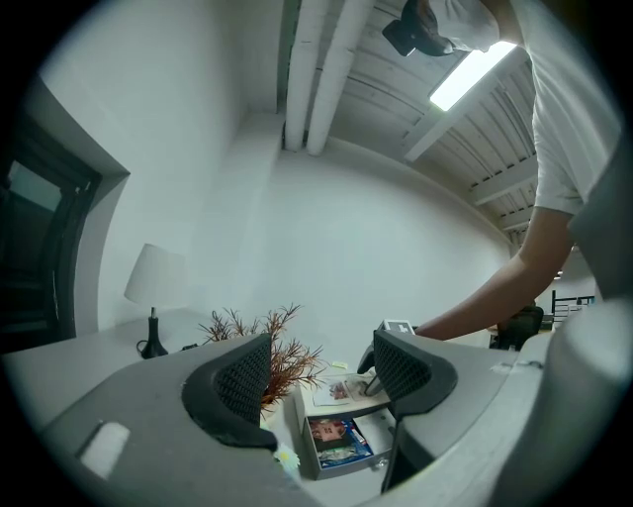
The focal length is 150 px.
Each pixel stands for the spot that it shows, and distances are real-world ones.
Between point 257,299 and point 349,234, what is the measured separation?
0.912 metres

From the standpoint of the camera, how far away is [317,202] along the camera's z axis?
1255 mm

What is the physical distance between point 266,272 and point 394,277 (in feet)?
3.663

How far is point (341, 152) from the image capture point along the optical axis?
139.8 cm

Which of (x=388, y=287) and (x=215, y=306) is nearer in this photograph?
(x=215, y=306)

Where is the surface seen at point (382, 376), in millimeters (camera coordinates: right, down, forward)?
(50, 95, 92)

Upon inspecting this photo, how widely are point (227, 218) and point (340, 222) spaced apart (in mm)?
878

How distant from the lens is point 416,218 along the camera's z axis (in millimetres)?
1458

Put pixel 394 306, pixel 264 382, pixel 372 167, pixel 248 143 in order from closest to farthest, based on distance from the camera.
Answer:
pixel 264 382 → pixel 248 143 → pixel 394 306 → pixel 372 167

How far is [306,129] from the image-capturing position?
3.988 feet

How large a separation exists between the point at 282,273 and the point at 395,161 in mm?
1745

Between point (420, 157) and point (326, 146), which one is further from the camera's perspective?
point (420, 157)

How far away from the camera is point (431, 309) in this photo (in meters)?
1.335

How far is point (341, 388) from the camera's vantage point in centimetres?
30.3

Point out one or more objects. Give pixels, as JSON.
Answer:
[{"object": "box", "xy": [340, 440]}]

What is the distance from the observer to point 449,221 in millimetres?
1590

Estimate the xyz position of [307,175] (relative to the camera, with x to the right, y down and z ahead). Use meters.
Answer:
(-0.102, -0.722, 1.276)

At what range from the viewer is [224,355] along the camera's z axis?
6.5 cm
